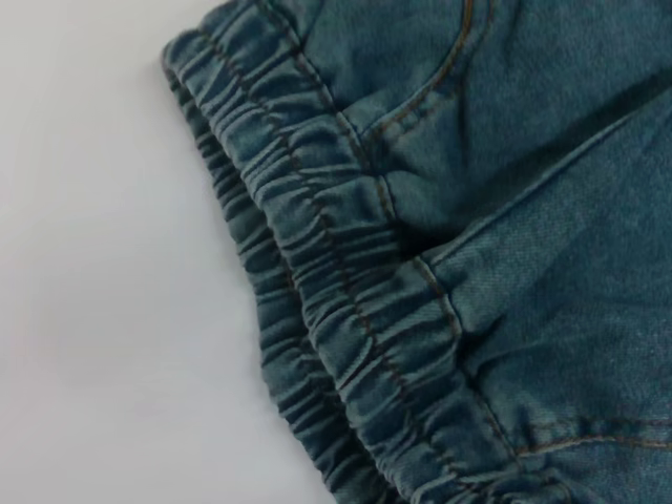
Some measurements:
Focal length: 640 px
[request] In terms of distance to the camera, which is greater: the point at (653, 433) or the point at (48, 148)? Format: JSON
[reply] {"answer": "point at (48, 148)"}
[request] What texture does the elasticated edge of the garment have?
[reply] Gathered and wrinkled
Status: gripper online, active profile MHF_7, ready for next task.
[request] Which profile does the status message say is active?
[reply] The active profile is MHF_7.
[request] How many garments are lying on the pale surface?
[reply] One
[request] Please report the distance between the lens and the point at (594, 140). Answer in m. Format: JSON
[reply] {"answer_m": 0.199}
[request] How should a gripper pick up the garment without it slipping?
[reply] Pinch a thick fold of the fabric firmly and lift it slowly.
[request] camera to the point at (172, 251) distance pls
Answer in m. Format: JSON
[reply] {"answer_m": 0.228}
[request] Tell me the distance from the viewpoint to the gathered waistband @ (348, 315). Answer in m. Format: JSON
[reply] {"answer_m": 0.196}
